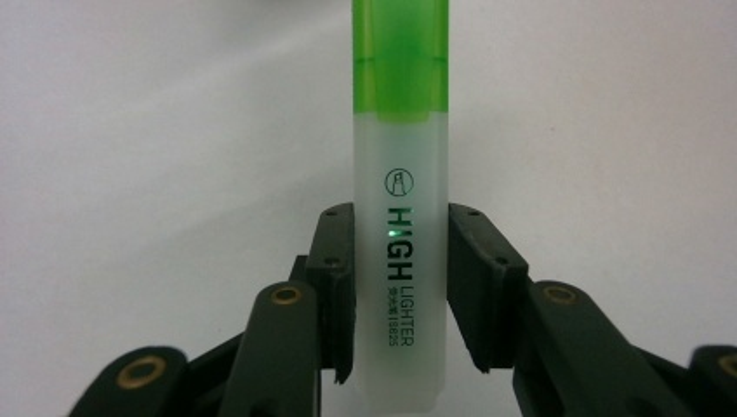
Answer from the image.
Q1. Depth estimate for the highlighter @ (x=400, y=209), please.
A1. 0.09 m.

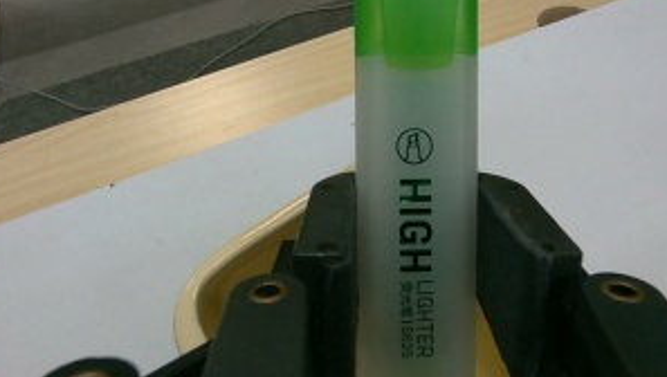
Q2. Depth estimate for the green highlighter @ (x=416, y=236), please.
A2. 0.09 m.

